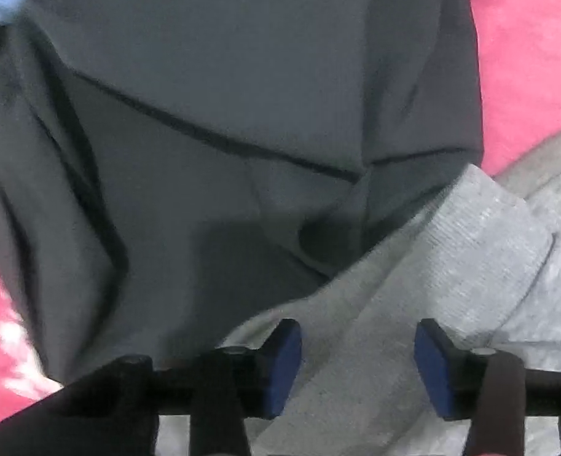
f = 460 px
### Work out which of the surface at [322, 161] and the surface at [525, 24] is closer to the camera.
The surface at [322, 161].

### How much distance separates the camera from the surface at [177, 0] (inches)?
Approximately 5.5 inches.

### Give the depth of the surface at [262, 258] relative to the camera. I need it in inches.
Approximately 6.7 inches.

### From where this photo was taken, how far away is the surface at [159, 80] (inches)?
Approximately 5.8 inches.

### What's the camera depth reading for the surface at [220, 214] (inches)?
Approximately 6.7 inches.

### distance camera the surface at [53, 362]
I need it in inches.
Approximately 7.2 inches.

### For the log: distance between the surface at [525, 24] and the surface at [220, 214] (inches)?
Approximately 6.4 inches.

